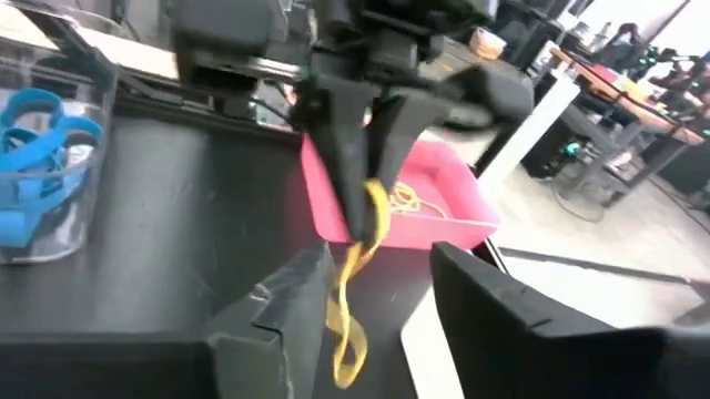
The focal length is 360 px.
How do the point at column 624, row 157 and the point at column 615, row 145 compare, which is closer to the camera?
A: the point at column 615, row 145
B: the point at column 624, row 157
A
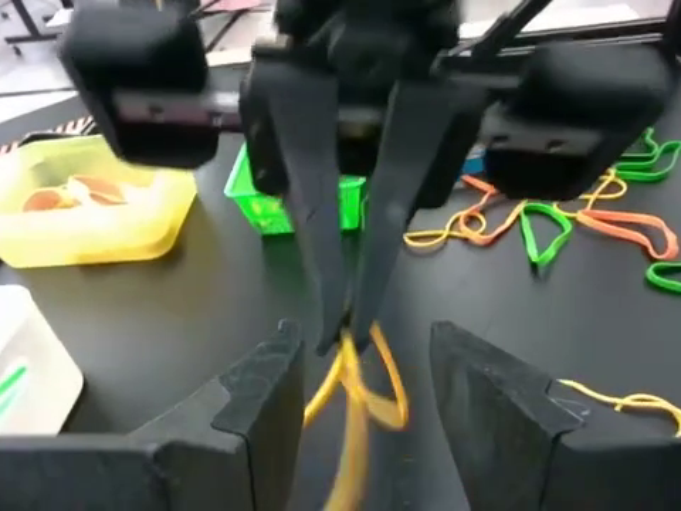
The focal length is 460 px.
How do the point at column 454, row 437 and the point at column 209, row 129 compare, which is closer to the camera?
A: the point at column 209, row 129
B: the point at column 454, row 437
B
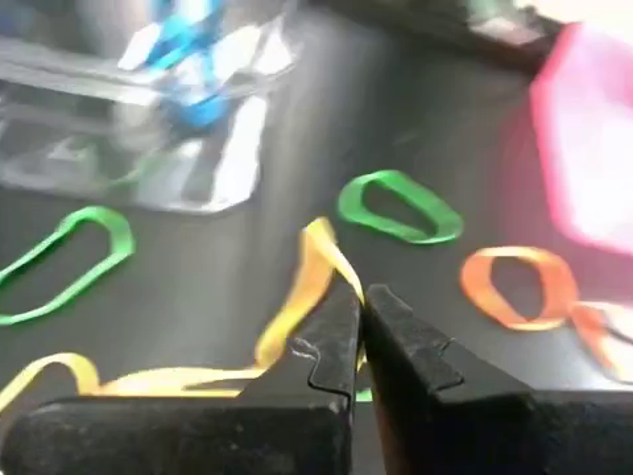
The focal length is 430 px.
How do the point at column 551, row 181 and the point at column 338, row 250 compare, which is closer to the camera?
A: the point at column 551, row 181
B: the point at column 338, row 250
B
